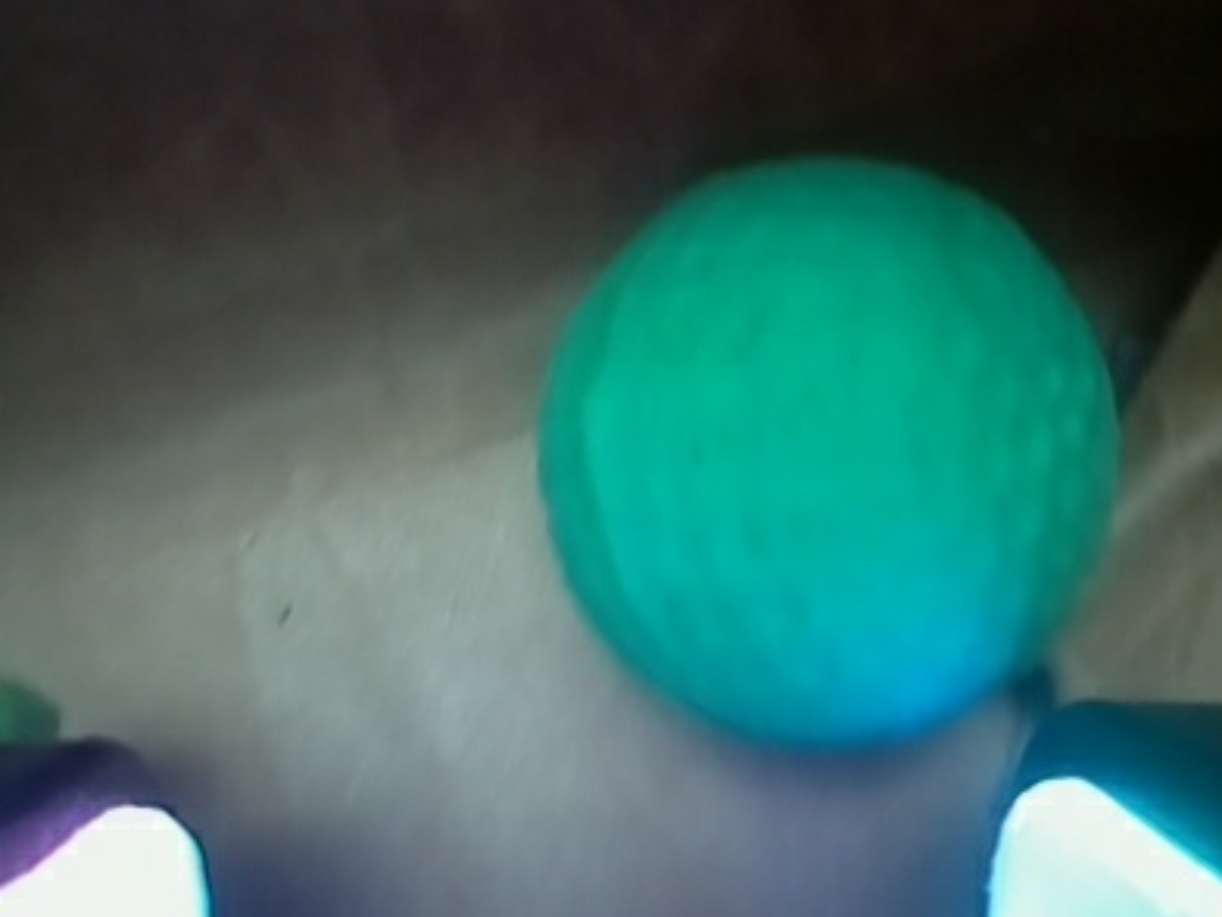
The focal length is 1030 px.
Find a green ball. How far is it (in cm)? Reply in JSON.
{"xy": [830, 444], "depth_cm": 5.9}
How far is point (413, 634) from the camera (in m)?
0.10
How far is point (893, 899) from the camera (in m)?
0.09
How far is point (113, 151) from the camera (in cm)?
9.1
